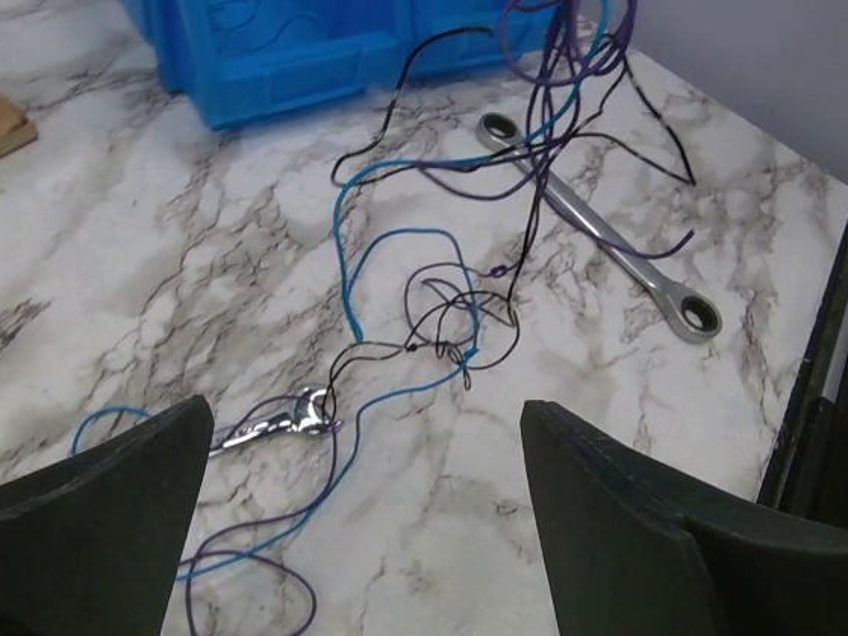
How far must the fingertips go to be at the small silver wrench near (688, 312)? roughly 342 mm
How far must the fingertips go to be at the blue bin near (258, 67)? roughly 285 mm
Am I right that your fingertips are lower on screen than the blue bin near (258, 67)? yes
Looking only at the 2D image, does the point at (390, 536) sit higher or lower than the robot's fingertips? lower
